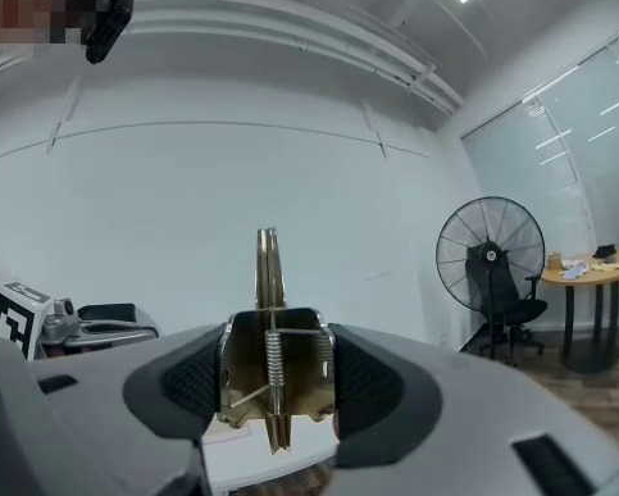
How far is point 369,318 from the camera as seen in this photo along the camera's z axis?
1193mm

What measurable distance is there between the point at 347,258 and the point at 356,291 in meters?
0.211

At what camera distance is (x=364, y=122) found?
1509mm

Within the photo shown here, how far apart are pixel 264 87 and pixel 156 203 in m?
1.120

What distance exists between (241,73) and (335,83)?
0.888m

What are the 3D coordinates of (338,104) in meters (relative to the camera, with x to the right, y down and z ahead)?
(0.287, -1.220, 1.424)

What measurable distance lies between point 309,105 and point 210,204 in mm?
1089

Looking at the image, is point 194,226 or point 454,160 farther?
point 454,160

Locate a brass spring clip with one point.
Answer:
(297, 360)

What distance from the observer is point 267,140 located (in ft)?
3.465

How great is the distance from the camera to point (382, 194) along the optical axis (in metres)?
1.417

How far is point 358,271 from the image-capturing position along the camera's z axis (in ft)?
3.944

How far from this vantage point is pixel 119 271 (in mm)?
624

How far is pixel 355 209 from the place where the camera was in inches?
50.00

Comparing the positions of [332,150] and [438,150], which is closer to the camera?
[332,150]

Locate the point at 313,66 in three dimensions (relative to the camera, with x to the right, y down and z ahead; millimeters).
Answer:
(95, -1710, 1405)

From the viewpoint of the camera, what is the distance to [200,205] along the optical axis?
83.8 centimetres

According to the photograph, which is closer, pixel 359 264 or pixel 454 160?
pixel 359 264
